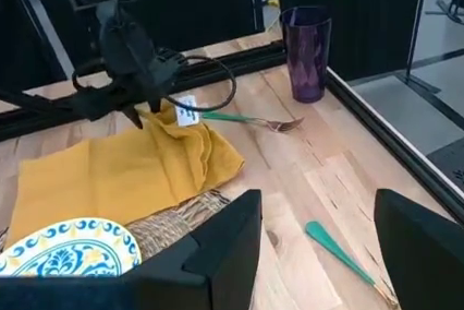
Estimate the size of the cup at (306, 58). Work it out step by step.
Physical span ≈ 17.5 cm
Edges: (306, 6), (306, 103)
Apparent span = 103 - 6 = 97 px
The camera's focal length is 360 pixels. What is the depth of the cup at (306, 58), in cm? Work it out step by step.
Distance = focal length · physical span / apparent span = 360 · 17.5 / 97 = 64.9 cm
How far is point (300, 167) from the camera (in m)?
0.548
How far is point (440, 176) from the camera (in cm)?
49.8
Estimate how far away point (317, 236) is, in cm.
44.8
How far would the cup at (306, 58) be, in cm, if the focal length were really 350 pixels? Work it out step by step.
Distance = focal length · physical span / apparent span = 350 · 17.5 / 97 = 63.1 cm
